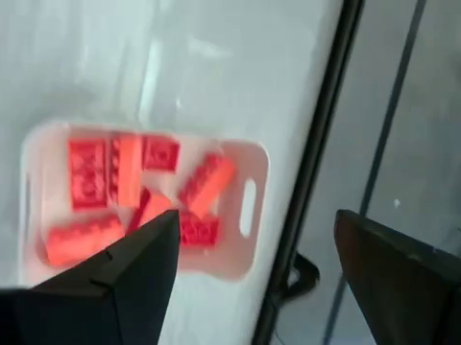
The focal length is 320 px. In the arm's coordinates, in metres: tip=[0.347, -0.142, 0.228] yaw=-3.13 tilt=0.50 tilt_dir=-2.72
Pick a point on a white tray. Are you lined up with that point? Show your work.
White tray: pixel (248, 207)
Spot straight below the gripper: (137, 162)
Error right in the image ≈ 0.111 m
Error up in the image ≈ -0.053 m
Image right, in the arm's axes = (cos(yaw), sin(yaw)) = (cos(-3.13), sin(-3.13)) = (-1.000, -0.012)
Image up, in the arm's axes = (-sin(yaw), cos(yaw)) = (0.012, -1.000)
Move = error right × image right + error up × image up = 0.111 × (-1.000, -0.012) + (-0.053) × (0.012, -1.000) = (-0.112, 0.052) m
New position = tip + move = (0.347, -0.142) + (-0.112, 0.052) = (0.235, -0.090) m
Distance to move = √((-0.112)² + 0.052²) = 0.123 m
Lined up (within 0.02 m)? 0.123 ≥ 0.02, so no
